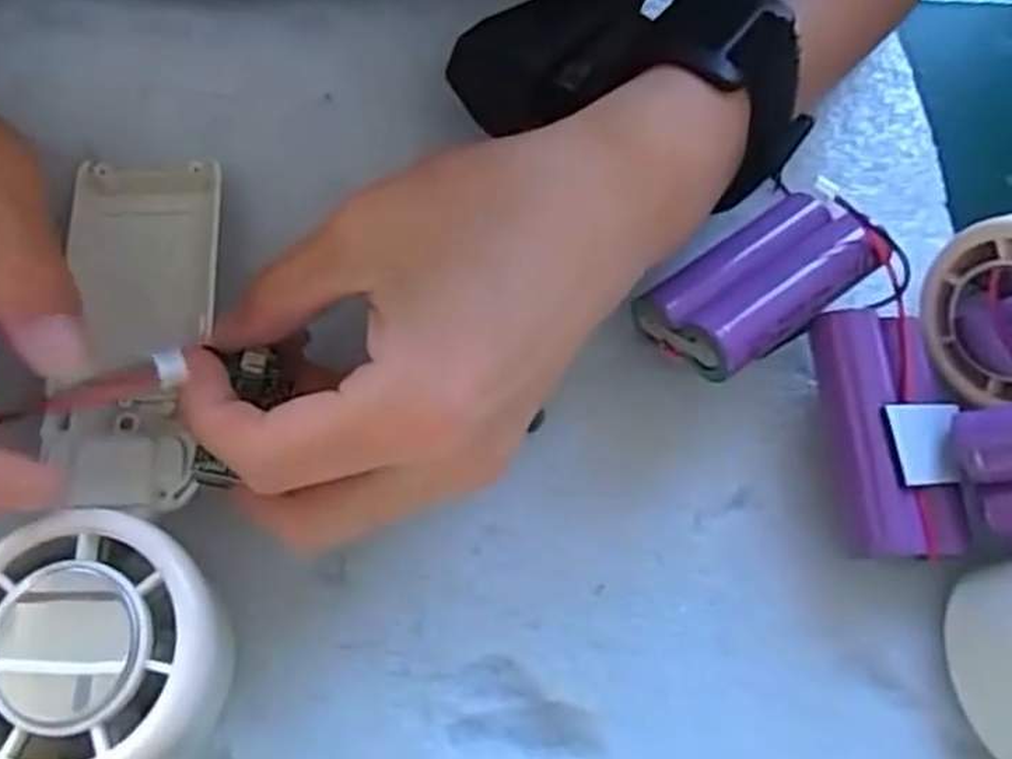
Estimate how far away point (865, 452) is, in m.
0.23
